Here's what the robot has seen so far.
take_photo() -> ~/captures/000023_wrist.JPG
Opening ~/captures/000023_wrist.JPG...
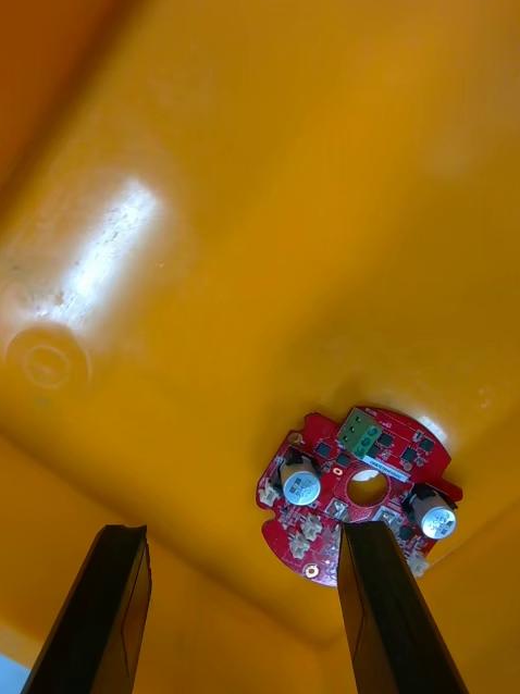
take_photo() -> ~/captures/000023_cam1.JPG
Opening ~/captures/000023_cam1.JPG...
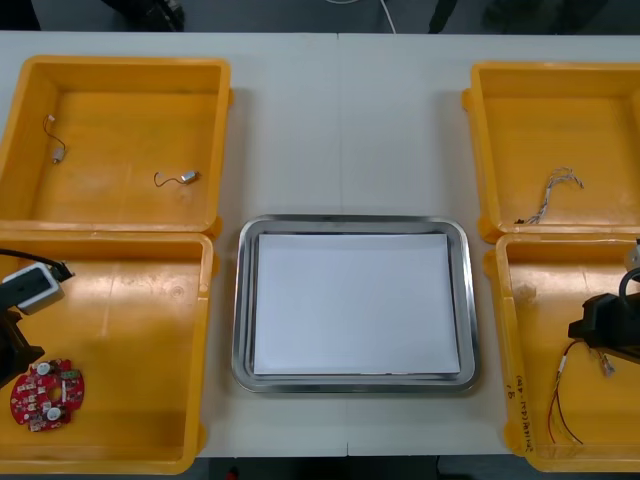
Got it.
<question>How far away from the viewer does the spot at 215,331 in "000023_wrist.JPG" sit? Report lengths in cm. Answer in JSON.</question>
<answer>{"result_cm": 17.9}</answer>
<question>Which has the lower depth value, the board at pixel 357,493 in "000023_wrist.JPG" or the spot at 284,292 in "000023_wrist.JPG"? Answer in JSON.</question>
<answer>{"result": "spot at 284,292 in \"000023_wrist.JPG\""}</answer>
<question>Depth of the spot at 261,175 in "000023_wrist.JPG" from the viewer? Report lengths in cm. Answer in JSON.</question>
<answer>{"result_cm": 15.7}</answer>
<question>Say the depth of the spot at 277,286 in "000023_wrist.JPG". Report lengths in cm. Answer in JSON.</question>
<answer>{"result_cm": 17.2}</answer>
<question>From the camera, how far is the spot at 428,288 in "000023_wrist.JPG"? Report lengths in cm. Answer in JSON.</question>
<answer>{"result_cm": 17.1}</answer>
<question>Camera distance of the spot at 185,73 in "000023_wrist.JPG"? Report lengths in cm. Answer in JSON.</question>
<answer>{"result_cm": 14.5}</answer>
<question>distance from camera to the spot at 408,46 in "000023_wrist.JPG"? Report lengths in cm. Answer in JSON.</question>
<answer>{"result_cm": 14.2}</answer>
